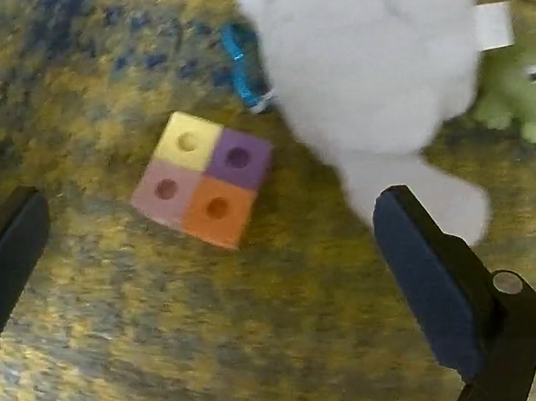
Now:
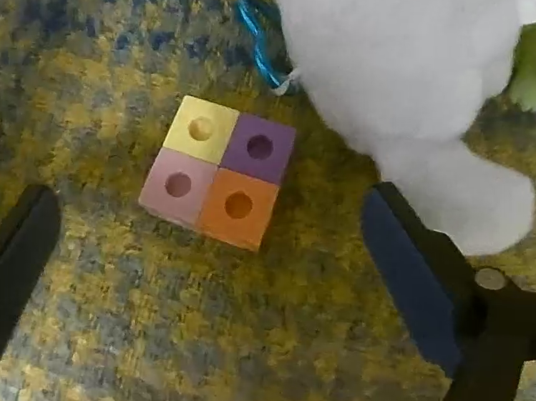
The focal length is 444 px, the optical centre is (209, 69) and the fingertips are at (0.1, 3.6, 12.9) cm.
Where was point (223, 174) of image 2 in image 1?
[206, 181]
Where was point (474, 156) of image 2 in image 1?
[432, 170]
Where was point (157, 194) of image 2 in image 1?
[148, 197]
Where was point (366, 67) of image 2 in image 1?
[333, 89]
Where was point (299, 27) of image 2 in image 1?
[275, 53]
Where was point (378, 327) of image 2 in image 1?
[344, 321]
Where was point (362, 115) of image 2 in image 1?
[329, 131]
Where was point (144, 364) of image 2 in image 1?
[133, 349]
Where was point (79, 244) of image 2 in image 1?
[78, 241]
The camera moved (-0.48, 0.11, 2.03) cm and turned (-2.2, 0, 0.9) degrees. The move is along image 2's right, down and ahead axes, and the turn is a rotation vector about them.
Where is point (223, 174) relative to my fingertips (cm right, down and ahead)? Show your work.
In image 1: (206, 181)
Lens distortion: small
Corrected for the turn = (206, 181) rotated by (2.2, 0, -0.9) degrees = (208, 163)
Parallax in x = 208 - 223 = -15 px
Pixels from centre = 208 - 209 = -1 px
Depth = (focal length * move right - pixels from centre * move ahead) / parallax = (444 * (-0.48) - (-1) * 2.03) / (-15) = (-213.12 - (-2.03)) / (-15) = -211.09 / (-15) = 14.1 cm
Right of the camera = (x - centre x) * depth / focal length = (223 - 209) * 14.1 / 444 = 0.4 cm
Down from the camera = (y - centre y) * depth / focal length = (174 - 69) * 14.1 / 444 = 3.3 cm
Offset = (right, down, depth) - fingertips = (0.4, 3.3, 14.1) - (0.1, 3.6, 12.9) = (0.3, -0.3, 1.2) cm
If I closed now, would that point be between the fingertips? maybe
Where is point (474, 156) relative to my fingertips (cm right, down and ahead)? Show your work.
In image 1: (432, 170)
Lens distortion: too large to triangulate
Depth ~ 11.3 cm
Right of the camera ~ 7.9 cm
Down from the camera ~ 2.6 cm
Offset = (right, down, depth) - fingertips = (7.9, 2.6, 11.3) - (0.1, 3.6, 12.9) = (7.8, -1.0, -1.6) cm
If I closed now, would that point be between the fingertips? no
